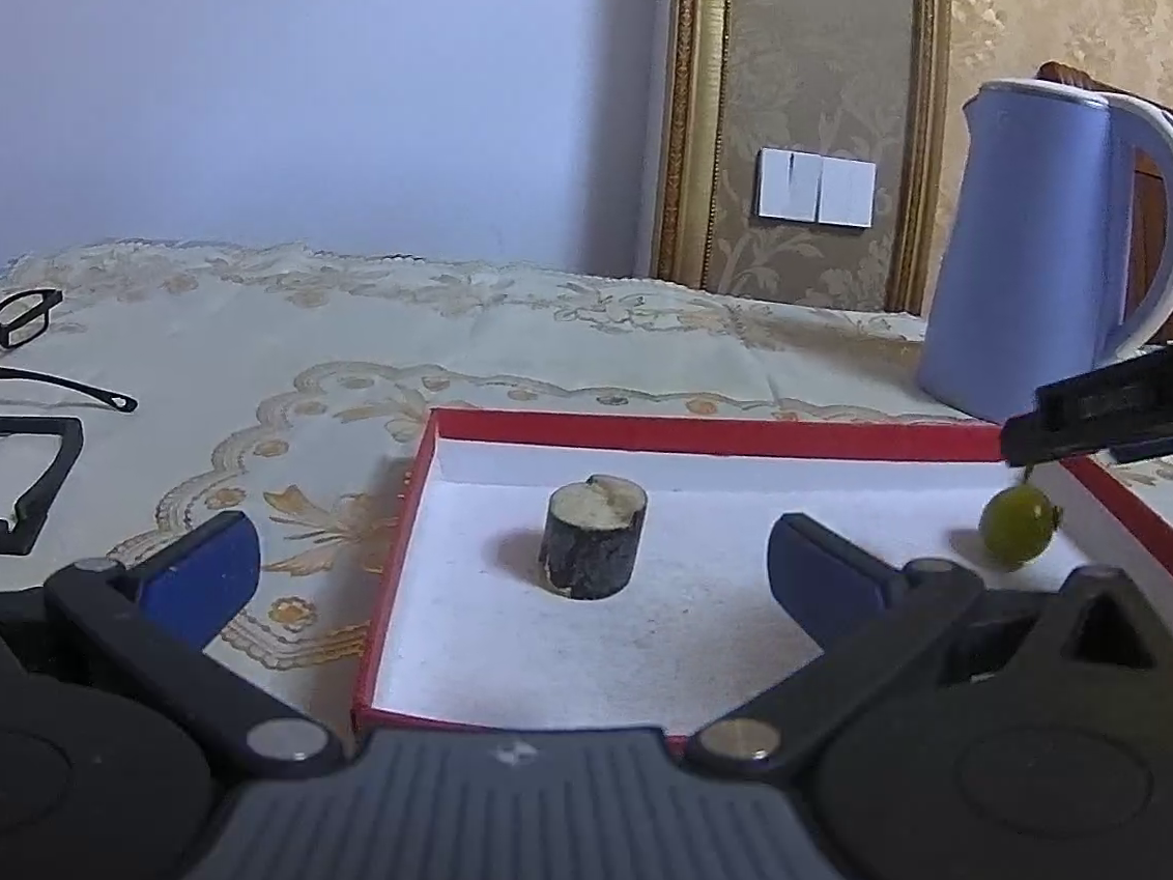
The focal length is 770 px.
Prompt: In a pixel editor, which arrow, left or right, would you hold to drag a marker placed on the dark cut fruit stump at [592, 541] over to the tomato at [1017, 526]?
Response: right

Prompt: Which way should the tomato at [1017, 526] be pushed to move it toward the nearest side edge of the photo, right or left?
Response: right

